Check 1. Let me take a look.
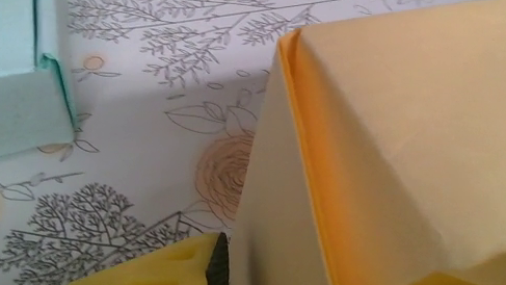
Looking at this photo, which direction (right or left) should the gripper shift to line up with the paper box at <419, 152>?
right

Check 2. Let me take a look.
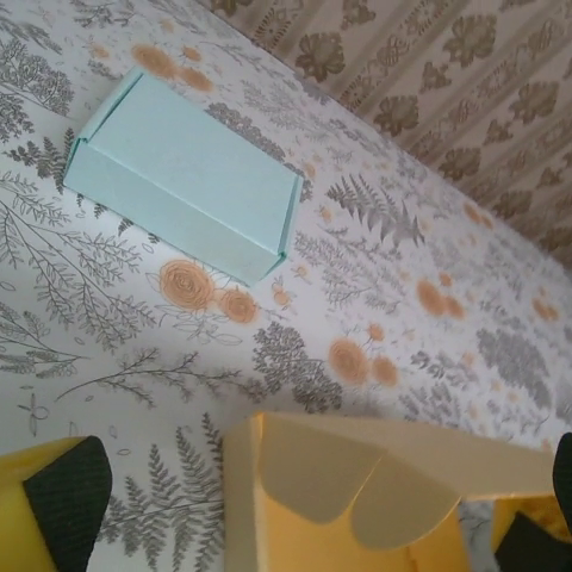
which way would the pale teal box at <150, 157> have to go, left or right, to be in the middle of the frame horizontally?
right

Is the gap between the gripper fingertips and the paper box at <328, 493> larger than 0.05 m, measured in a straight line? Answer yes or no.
Yes

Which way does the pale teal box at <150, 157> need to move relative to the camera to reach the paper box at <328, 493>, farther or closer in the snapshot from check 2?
closer

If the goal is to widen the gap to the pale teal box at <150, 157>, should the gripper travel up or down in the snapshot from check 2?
down

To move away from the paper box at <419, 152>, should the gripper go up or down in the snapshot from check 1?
down

